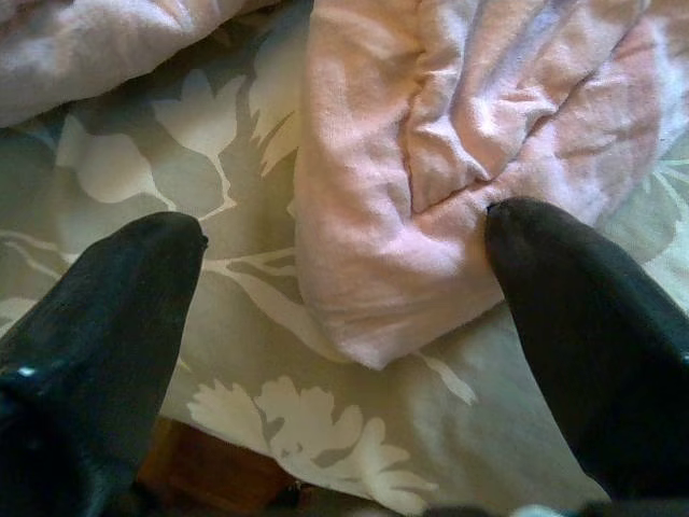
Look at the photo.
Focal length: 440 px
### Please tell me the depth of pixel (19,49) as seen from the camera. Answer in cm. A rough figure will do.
Estimated at 10 cm.

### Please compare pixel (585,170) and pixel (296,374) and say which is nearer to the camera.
Looks like pixel (585,170).

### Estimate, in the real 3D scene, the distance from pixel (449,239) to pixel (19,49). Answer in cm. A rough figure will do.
Around 11 cm, point to point.

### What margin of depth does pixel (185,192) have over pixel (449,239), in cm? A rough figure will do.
Around 4 cm deeper.

